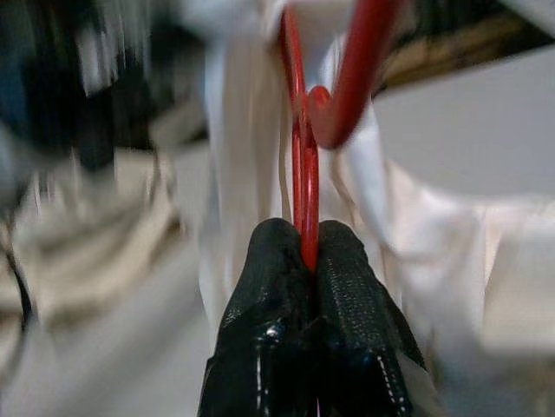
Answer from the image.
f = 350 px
what depth is the spot at pixel (x=303, y=147) at
A rough figure will do.
~9 cm

Checking: how far is the spot at pixel (x=305, y=281) from my camera right now? A rough figure will do.
~7 cm

Find the real distance, not the image one, between the spot at pixel (x=168, y=348) and the spot at pixel (x=367, y=51). A rough figure will do.
~37 cm

The spot at pixel (x=109, y=336) is how far from the camera? A rough figure will do.
~42 cm

depth from camera for the spot at pixel (x=168, y=348)
A rough figure will do.
~36 cm

camera to the spot at pixel (x=367, y=51) distance pls
A rough figure will do.
~6 cm

